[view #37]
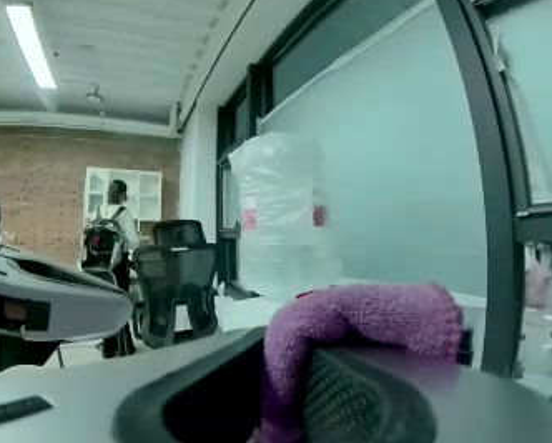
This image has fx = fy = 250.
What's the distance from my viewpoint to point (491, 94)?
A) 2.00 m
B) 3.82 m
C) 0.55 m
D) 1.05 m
C
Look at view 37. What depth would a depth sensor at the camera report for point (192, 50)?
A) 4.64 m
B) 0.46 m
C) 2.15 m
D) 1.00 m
C
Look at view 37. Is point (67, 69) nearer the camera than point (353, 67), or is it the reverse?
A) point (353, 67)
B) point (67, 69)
A
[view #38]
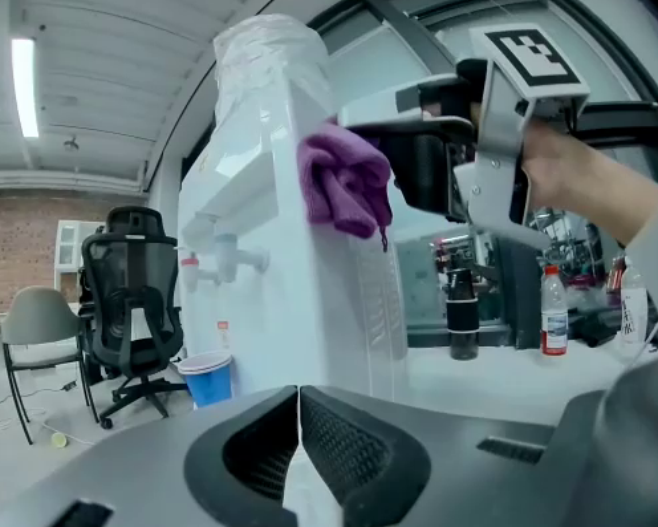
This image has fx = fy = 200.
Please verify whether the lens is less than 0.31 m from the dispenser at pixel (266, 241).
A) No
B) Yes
B
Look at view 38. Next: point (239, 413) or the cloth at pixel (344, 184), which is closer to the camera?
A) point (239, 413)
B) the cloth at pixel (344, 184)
A
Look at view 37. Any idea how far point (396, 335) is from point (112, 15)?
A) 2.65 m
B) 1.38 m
A
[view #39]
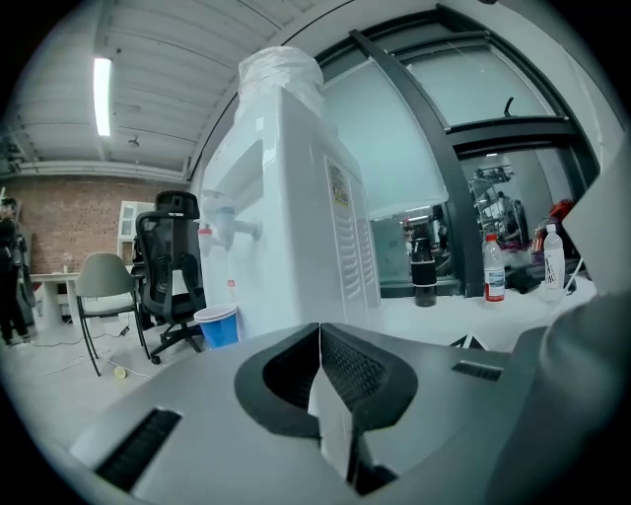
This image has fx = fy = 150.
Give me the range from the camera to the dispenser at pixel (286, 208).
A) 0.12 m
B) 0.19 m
A
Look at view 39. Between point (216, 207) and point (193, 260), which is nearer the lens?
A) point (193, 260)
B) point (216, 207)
B
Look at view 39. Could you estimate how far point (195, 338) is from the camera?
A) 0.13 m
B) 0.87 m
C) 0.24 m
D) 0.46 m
B
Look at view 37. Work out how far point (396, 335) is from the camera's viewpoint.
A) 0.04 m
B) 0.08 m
B
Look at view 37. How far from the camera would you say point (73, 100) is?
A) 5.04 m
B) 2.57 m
B
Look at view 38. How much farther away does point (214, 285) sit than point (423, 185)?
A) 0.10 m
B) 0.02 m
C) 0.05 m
A
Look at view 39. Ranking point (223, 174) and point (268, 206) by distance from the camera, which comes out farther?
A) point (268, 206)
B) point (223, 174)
B
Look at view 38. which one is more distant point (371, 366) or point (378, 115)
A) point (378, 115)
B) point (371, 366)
B
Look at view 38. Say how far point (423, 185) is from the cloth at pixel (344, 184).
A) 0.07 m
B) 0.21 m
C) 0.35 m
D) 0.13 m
A
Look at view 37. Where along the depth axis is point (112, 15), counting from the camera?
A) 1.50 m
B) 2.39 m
A
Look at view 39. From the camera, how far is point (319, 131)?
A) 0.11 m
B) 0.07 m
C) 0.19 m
C
